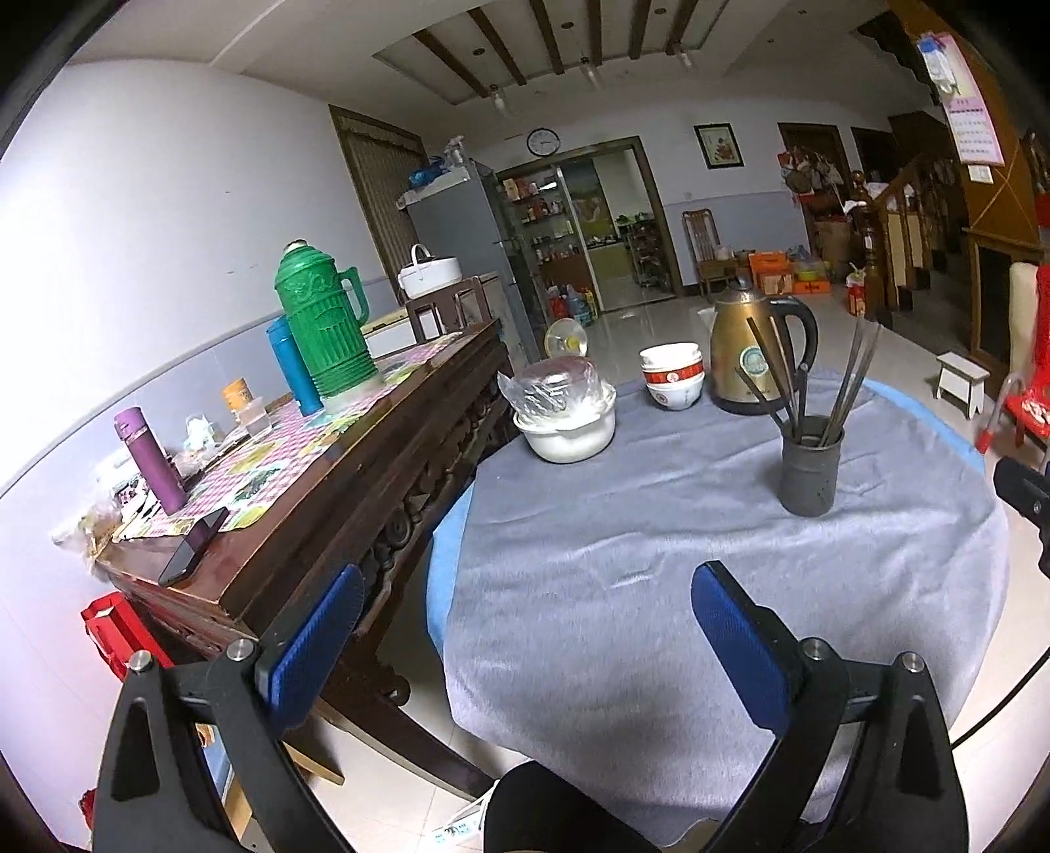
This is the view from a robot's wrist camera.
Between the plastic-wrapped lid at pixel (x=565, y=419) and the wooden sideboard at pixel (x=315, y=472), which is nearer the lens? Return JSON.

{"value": "wooden sideboard"}

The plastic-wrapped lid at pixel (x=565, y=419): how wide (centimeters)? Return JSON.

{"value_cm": 15.1}

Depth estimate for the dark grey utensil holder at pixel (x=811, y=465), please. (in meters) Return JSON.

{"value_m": 0.365}

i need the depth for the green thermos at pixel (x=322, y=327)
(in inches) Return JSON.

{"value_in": 24.9}

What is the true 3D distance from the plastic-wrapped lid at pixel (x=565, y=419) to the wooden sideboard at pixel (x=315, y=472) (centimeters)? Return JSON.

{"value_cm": 37.8}

